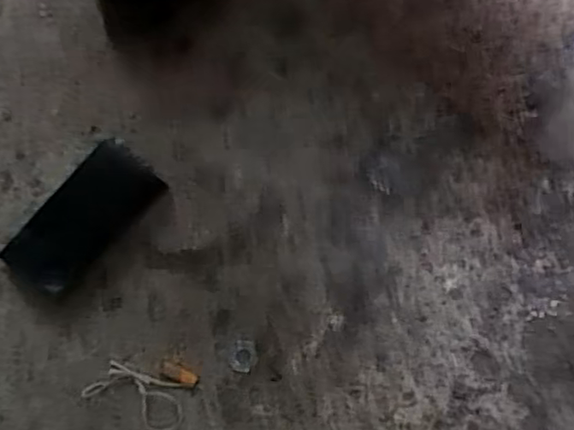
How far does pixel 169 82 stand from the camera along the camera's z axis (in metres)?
0.598

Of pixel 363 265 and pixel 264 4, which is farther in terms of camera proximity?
pixel 264 4

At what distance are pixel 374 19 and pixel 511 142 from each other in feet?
0.561

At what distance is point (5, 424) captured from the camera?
513mm

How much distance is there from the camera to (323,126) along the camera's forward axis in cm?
58.0

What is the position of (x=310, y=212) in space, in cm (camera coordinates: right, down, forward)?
(2.0, -0.2, 55.0)

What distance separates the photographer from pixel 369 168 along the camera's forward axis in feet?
1.843

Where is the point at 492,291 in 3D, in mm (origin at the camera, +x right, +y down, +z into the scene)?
(170, 64, 529)

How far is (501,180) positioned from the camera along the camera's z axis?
558 mm

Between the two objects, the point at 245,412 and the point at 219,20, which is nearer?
the point at 245,412

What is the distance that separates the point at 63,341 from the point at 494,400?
0.351m

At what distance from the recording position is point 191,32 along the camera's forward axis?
0.614 metres

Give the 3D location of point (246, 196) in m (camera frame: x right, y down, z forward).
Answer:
(-0.034, -0.016, 0.557)

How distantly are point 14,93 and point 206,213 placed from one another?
0.692 feet

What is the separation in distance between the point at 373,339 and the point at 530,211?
6.92 inches

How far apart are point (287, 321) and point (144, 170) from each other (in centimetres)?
18.1

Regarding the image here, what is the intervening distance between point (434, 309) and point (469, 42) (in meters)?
0.251

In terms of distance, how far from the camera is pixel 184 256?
0.548m

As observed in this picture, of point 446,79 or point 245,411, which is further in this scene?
point 446,79

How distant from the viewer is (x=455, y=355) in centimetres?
51.7

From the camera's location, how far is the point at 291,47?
1.971 feet
